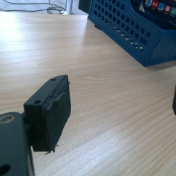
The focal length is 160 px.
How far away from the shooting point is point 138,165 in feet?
0.590

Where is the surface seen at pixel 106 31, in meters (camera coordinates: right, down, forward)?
(0.052, -0.157, 0.435)

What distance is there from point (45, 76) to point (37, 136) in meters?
0.194

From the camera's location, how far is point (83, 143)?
19.1cm

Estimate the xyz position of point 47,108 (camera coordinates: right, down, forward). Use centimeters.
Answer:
(-1.8, 0.9, 7.7)

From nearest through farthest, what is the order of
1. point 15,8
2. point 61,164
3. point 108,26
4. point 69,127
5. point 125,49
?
point 61,164, point 69,127, point 125,49, point 108,26, point 15,8

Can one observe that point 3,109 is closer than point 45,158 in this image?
No

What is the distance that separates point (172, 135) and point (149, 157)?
6.1 centimetres

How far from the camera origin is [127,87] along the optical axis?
11.18 inches

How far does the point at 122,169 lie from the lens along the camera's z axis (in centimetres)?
17.4

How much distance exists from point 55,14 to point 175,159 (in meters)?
0.440

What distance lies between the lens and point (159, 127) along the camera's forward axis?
0.228m

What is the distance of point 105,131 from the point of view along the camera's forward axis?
0.208 m

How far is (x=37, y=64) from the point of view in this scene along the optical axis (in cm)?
28.3

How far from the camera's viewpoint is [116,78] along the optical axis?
11.73 inches

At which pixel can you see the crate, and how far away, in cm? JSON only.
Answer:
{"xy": [140, 33], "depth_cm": 34.3}

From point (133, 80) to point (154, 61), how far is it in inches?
3.88

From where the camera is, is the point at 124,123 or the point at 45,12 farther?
the point at 45,12
